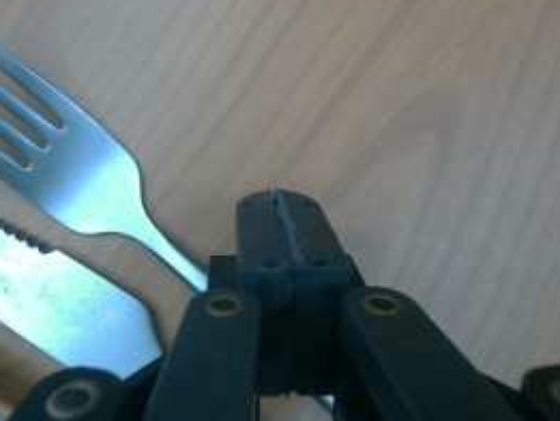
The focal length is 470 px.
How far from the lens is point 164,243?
10.9 cm

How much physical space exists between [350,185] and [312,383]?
5.2 cm

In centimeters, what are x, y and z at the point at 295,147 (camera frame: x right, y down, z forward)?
(0.3, -1.6, 11.5)

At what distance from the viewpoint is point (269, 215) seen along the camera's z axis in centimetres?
9.2

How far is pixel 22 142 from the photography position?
0.342 feet

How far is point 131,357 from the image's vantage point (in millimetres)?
106

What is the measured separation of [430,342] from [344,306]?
0.01 metres

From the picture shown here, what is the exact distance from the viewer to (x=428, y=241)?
120mm

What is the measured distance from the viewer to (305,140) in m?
0.12

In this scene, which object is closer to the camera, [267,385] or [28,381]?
[267,385]

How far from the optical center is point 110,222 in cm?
10.7

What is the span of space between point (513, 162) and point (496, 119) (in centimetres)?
1.2

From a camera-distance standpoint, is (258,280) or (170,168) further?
(170,168)

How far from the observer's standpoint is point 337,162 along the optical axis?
11.7 centimetres

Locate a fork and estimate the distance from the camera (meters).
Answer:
(48, 142), 0.105 meters

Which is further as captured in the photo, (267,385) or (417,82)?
(417,82)

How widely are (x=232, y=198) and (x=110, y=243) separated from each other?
0.03m

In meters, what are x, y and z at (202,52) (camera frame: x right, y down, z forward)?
(-0.019, -0.039, 0.112)
